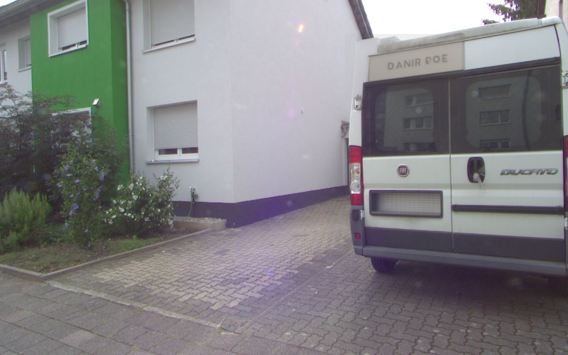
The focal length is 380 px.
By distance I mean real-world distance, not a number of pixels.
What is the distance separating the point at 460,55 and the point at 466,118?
58 cm

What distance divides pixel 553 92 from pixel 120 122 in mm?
8751

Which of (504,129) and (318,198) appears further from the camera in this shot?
(318,198)

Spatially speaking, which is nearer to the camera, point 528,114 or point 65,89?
point 528,114

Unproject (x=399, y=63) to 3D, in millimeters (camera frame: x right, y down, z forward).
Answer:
(1163, -1106, 3816)

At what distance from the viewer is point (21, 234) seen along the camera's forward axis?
6301mm

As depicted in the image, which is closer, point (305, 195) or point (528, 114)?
point (528, 114)

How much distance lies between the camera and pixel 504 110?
3289 millimetres

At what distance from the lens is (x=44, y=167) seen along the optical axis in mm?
8159

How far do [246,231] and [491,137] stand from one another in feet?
17.0

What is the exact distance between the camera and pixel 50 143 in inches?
314

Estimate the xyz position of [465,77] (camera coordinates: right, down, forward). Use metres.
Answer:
(1.60, -0.85, 3.36)

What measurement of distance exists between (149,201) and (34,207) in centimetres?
197

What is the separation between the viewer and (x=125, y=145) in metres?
7.85

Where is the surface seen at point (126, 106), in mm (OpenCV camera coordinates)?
(-3951, -1705, 9334)

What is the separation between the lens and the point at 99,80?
9.30 metres

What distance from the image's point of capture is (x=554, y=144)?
10.2 ft

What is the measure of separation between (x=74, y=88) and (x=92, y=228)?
521 centimetres

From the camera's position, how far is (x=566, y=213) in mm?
3082

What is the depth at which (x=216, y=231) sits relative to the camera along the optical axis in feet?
25.6

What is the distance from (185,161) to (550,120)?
23.2 ft

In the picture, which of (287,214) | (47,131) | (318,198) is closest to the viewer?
(47,131)

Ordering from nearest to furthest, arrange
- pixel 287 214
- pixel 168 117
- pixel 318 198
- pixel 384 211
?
pixel 384 211 < pixel 168 117 < pixel 287 214 < pixel 318 198
